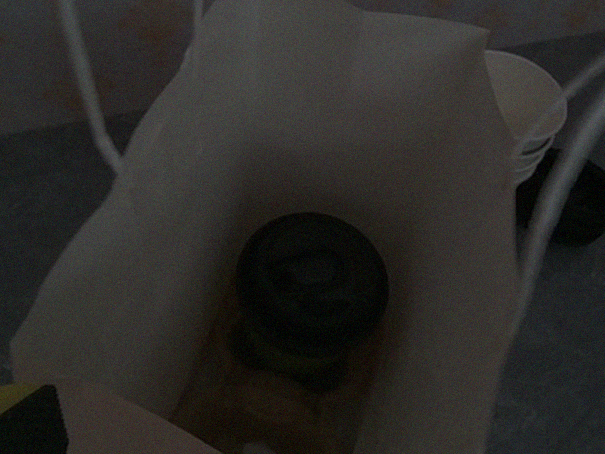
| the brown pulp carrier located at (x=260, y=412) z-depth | 36.4 cm |
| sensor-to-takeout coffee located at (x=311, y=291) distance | 32.4 cm |
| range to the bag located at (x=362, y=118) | 29.6 cm |
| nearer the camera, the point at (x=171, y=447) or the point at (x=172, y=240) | The point at (x=171, y=447) |
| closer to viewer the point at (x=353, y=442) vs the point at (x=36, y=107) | The point at (x=353, y=442) |
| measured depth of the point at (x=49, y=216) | 48.8 cm |
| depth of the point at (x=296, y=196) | 35.0 cm |
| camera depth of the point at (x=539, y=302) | 48.7 cm |
